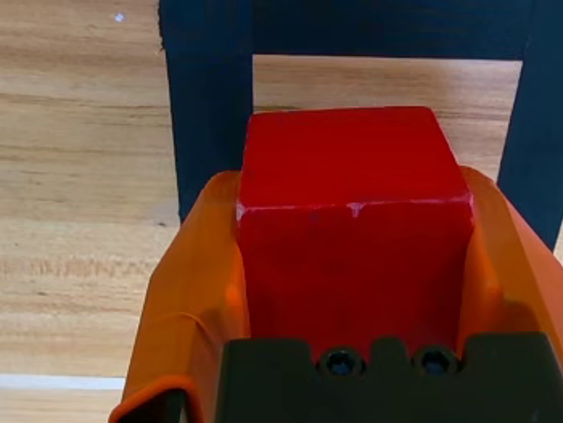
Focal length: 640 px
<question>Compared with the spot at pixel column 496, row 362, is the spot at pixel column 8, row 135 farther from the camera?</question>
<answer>yep</answer>
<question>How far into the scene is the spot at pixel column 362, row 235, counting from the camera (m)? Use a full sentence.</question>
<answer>Seen from the camera, the spot at pixel column 362, row 235 lies at a depth of 0.109 metres.</answer>
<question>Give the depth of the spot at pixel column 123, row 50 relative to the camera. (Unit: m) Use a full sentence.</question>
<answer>Along the camera's viewing axis, the spot at pixel column 123, row 50 is 0.144 metres out.</answer>
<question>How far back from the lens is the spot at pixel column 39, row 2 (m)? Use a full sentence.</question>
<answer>The spot at pixel column 39, row 2 lies at roughly 0.138 metres from the camera.</answer>
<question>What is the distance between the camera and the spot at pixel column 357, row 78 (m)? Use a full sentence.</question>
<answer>Measured from the camera, the spot at pixel column 357, row 78 is 0.145 metres away.</answer>
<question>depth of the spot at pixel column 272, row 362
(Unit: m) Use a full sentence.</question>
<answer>The distance between the lens and the spot at pixel column 272, row 362 is 0.074 metres.</answer>
